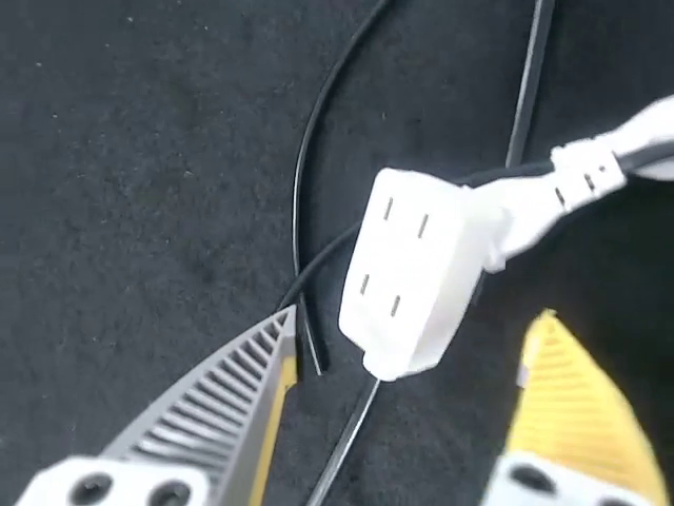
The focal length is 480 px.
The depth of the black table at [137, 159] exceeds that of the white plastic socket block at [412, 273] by 59 mm.
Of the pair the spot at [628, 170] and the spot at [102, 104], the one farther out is the spot at [102, 104].
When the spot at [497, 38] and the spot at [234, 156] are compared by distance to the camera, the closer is the spot at [497, 38].
